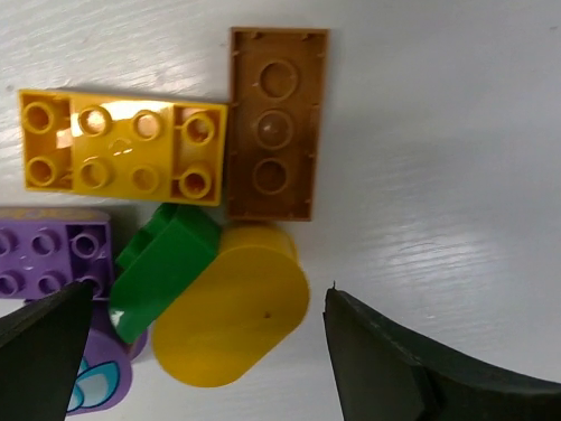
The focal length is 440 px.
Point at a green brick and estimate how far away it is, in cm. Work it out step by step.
Pixel: (174, 246)
Edge pixels: (110, 314), (204, 214)
Size in pixels = sqrt((204 - 110)^2 + (314 - 214)^2) = 137 px
Physical size: about 4.9 cm
Distance from the camera = focal length * physical size / size in pixels = 440 * 4.9 / 137 = 15.7 cm
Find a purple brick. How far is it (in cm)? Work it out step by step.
Pixel: (7, 252)
Edge pixels: (26, 208), (26, 298)
Size in pixels = 298 - 208 = 90 px
Physical size: about 3.4 cm
Distance from the camera = focal length * physical size / size in pixels = 440 * 3.4 / 90 = 16.6 cm
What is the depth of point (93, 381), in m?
0.16
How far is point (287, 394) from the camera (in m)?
0.20
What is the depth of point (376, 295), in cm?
18.2
